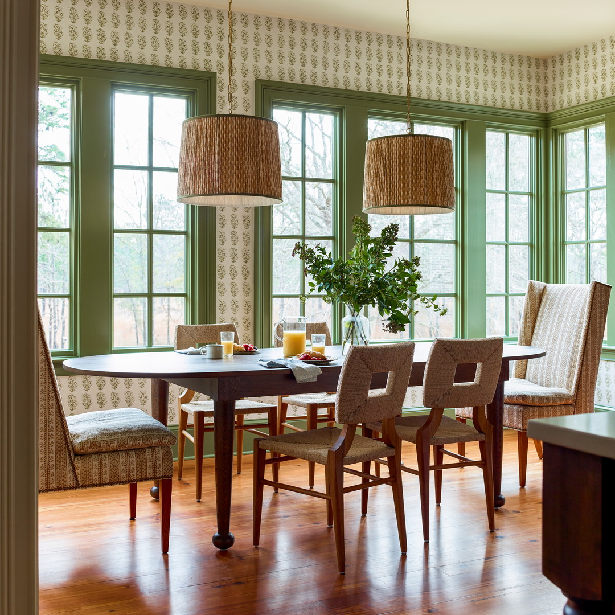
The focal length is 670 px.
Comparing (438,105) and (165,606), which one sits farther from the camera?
(438,105)

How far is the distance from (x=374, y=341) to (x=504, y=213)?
1.54 m

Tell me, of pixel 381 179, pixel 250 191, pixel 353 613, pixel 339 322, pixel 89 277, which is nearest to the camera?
pixel 353 613

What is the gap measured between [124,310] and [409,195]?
6.72ft

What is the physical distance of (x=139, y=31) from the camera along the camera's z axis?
4191 mm

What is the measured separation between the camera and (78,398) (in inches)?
161

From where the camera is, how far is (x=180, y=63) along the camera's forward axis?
14.1ft

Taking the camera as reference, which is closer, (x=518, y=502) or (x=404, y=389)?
(x=404, y=389)

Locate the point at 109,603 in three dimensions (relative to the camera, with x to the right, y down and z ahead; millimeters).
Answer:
(-674, 1005, 2291)

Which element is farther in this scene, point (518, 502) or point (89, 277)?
point (89, 277)

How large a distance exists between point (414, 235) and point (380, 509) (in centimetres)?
237

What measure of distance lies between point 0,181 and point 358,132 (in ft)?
12.9

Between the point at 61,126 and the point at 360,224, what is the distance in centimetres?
211

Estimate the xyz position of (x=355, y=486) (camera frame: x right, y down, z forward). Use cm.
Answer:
(19, 69, 261)

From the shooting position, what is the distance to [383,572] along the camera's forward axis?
2541mm

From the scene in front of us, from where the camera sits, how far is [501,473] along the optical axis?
139 inches

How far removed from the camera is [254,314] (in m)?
4.52

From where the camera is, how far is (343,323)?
10.7 ft

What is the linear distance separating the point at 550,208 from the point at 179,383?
150 inches

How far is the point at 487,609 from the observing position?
2230 mm

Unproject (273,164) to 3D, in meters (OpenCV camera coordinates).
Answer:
(-0.14, -0.59, 2.80)

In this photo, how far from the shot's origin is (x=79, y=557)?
8.89 ft

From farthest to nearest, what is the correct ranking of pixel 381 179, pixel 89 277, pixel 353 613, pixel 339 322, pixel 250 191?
1. pixel 339 322
2. pixel 89 277
3. pixel 381 179
4. pixel 250 191
5. pixel 353 613
